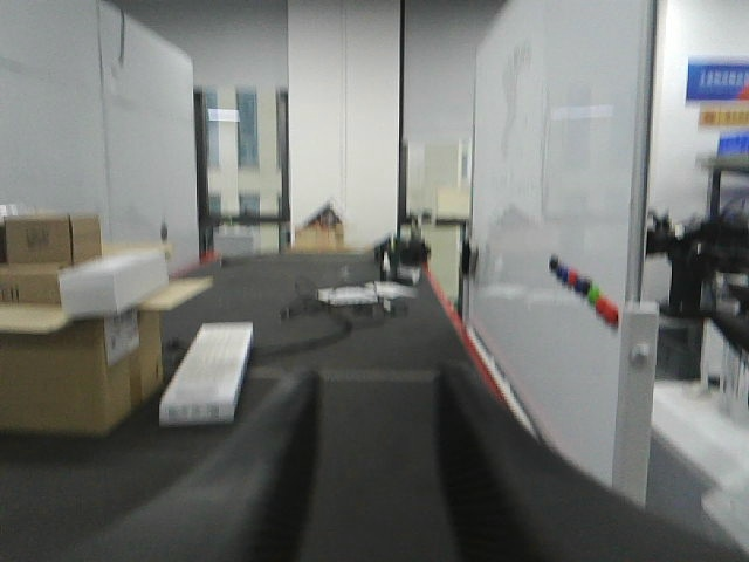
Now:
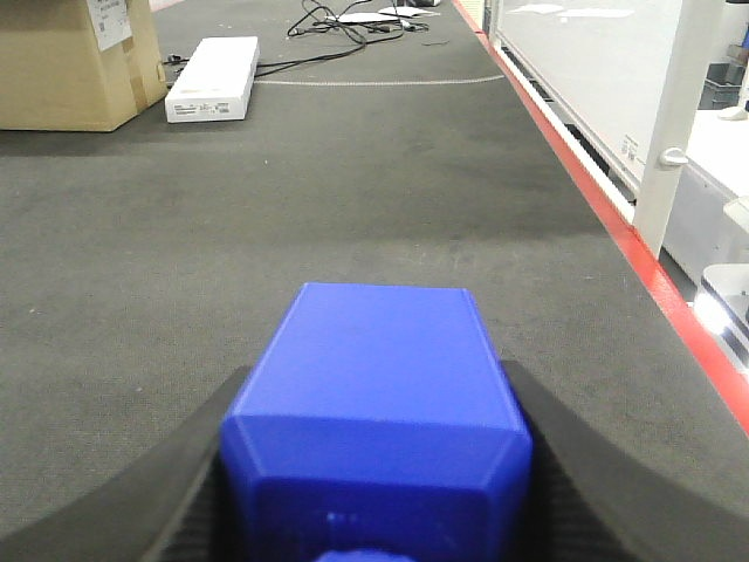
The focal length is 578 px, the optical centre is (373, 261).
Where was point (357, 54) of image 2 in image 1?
[343, 341]
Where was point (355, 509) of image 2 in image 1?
out of view
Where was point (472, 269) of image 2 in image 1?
out of view
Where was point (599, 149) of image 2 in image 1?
hidden
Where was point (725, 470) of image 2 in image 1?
out of view
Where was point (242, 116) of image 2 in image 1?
[231, 420]
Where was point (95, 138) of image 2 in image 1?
[88, 445]
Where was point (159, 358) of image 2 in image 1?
out of view
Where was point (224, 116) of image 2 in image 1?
[213, 421]
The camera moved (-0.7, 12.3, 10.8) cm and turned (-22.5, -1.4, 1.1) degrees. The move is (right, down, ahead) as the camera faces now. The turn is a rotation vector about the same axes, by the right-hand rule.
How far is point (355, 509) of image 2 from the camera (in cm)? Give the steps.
Same point in image 1: out of view, so can't triangulate
Estimated depth ≈ 8.1 cm
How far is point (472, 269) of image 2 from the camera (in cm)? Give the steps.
Same point in image 1: out of view, so can't triangulate
Estimated depth ≈ 62.4 cm
